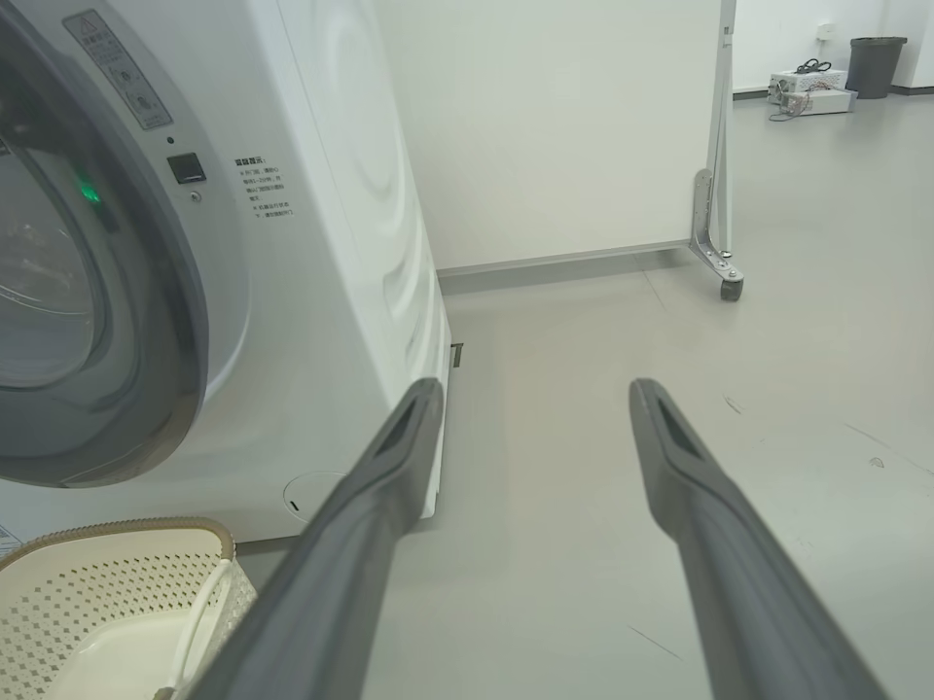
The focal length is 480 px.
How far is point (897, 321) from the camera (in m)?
0.857
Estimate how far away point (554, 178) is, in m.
0.970
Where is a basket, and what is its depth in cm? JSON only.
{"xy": [109, 606], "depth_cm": 52.8}
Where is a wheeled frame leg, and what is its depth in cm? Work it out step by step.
Position in the image: (714, 256)
Edge pixels: (694, 189), (729, 301)
Size in the image = √((729 − 694)² + (301 − 189)²) = 117 px
Actual size ≈ 25.7 cm
Depth = focal length × actual size / size in the image = 480 × 25.7 / 117 = 105.4 cm
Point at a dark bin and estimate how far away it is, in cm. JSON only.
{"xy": [874, 50], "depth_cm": 234.3}
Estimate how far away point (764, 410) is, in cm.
72.3
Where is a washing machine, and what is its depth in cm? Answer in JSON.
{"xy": [173, 322], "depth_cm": 33.8}
